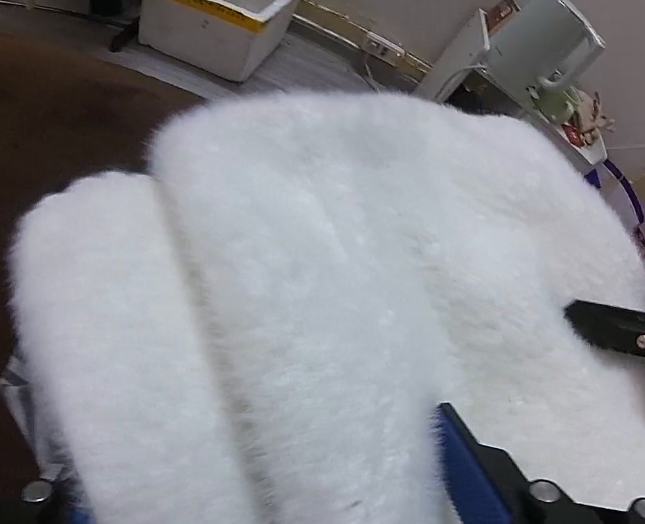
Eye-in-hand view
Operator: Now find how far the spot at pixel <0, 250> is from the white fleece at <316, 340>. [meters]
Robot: Somewhere around 0.237 metres.
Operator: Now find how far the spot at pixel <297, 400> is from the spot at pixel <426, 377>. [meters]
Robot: Somewhere around 0.048 metres.
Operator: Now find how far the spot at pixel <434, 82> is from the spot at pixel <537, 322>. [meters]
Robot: Somewhere around 1.284 metres.
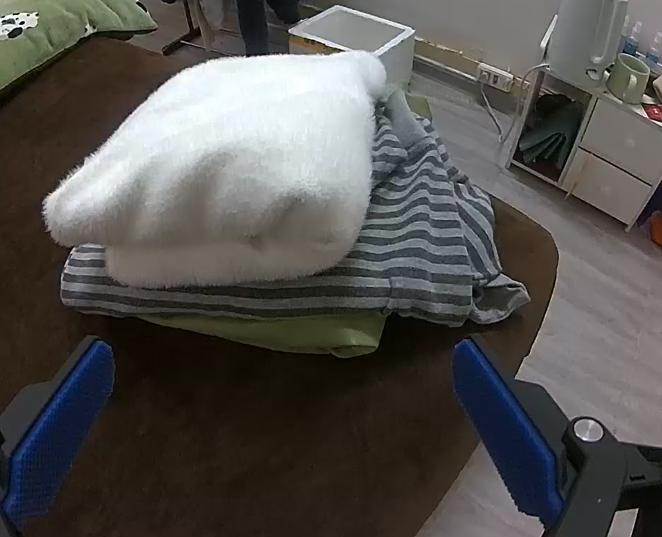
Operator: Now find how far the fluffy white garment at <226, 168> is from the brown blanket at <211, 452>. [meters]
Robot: Somewhere around 0.331 metres.
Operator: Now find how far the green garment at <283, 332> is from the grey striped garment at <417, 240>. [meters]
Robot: Somewhere around 0.187 metres.
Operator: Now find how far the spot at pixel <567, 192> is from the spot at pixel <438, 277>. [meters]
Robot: Somewhere around 1.164 metres.
